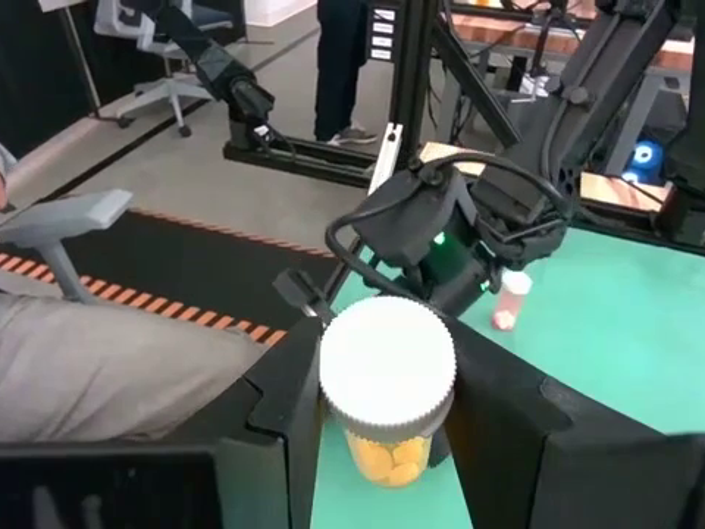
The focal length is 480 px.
What's the z-distance of the white cap at 387,397 from the camera?
(A) 8.1 cm (B) 11.7 cm
A
How far does the camera sit from the point at 583,340?
(A) 76.9 cm (B) 123.4 cm (C) 47.9 cm
C
Please report the distance between the lens and the point at 445,340.
(A) 4.1 cm (B) 8.6 cm (C) 12.6 cm (D) 6.0 cm
B
Is it the case that the point at 223,272 lies farther from the camera than the point at 38,121?
(A) No (B) Yes
A
Is the point at 619,247 more remote from the camera than the point at 270,404?
(A) Yes (B) No
A
For this image, determine the depth of the point at 577,87.
(A) 3.1 cm (B) 15.1 cm (C) 6.9 cm (D) 33.2 cm
D
Distance between the point at 619,247 and the white cap at 387,397 please
(A) 60.6 cm (B) 111.2 cm (C) 18.0 cm (D) 33.0 cm
A
